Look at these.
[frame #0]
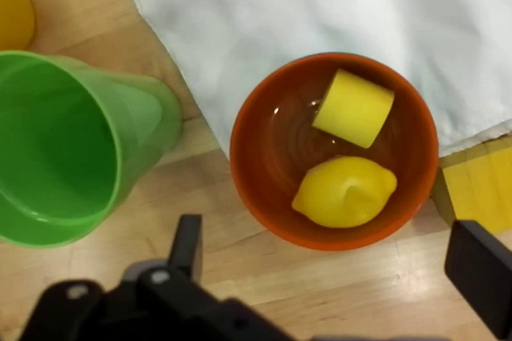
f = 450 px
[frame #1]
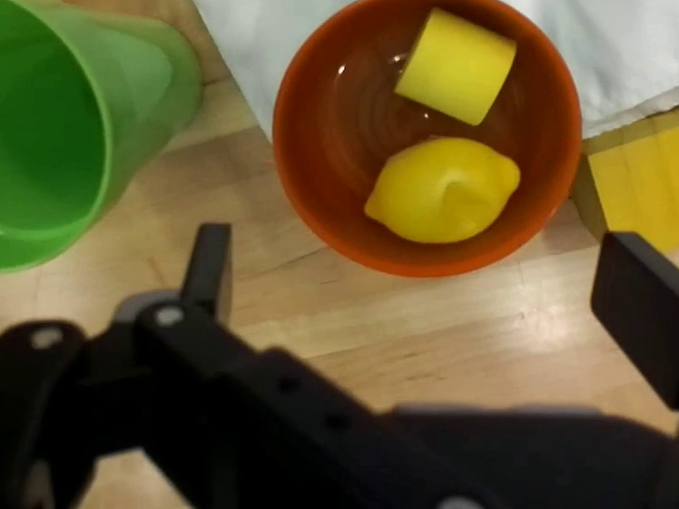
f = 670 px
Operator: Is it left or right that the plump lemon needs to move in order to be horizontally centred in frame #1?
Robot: left
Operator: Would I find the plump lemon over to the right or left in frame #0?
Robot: right
